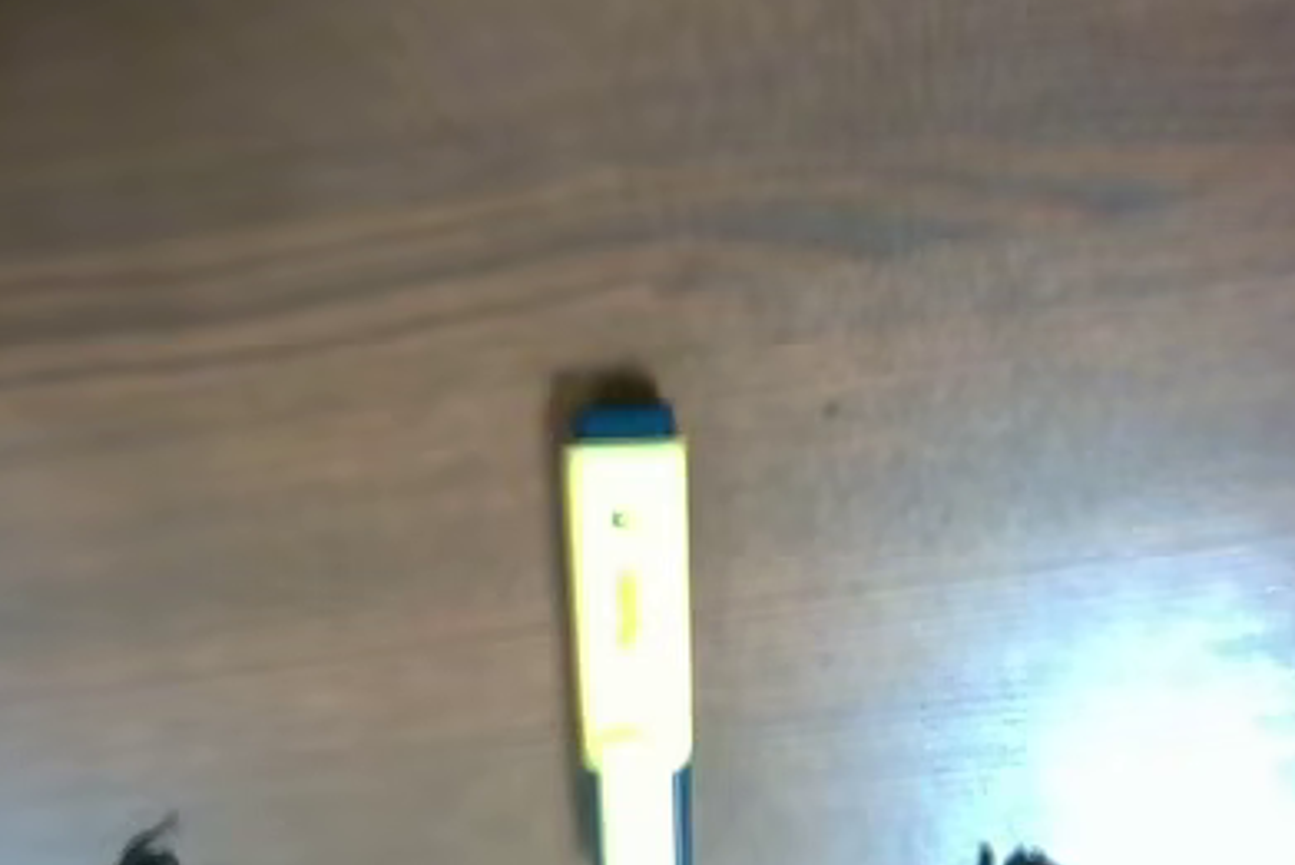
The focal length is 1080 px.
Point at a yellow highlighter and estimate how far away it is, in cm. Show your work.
Position in the image: (627, 518)
Edge pixels: (577, 659), (689, 653)
Size in the image = sqrt((689 - 577)^2 + (659 - 653)^2) = 112 px
Physical size: about 2.5 cm
Distance from the camera = focal length * physical size / size in the image = 1080 * 2.5 / 112 = 24.1 cm
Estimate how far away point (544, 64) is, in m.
0.227
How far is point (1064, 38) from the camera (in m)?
0.221
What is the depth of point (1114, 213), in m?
0.228
